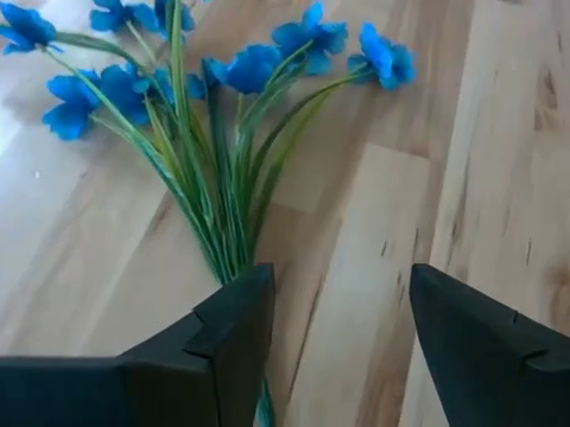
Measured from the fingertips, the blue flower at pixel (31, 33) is 7.7 inches away.
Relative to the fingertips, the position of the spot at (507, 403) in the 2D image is lower.
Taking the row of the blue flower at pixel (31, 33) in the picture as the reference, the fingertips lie below it.
